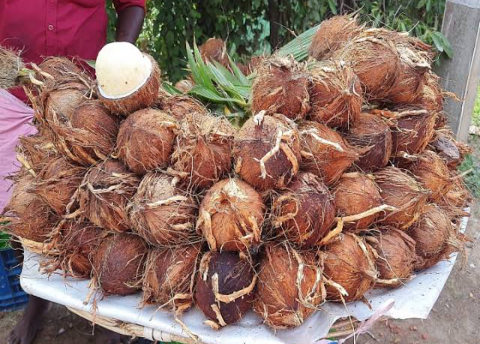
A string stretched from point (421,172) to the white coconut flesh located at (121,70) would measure 57 cm.
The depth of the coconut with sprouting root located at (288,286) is 115 cm.
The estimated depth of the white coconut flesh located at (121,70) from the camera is 122 cm.
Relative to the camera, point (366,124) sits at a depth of 128 cm.
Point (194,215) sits 119 cm from the camera.
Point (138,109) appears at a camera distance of 126 cm.
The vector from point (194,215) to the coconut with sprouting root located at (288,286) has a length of 20 cm.
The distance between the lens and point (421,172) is 133 cm.
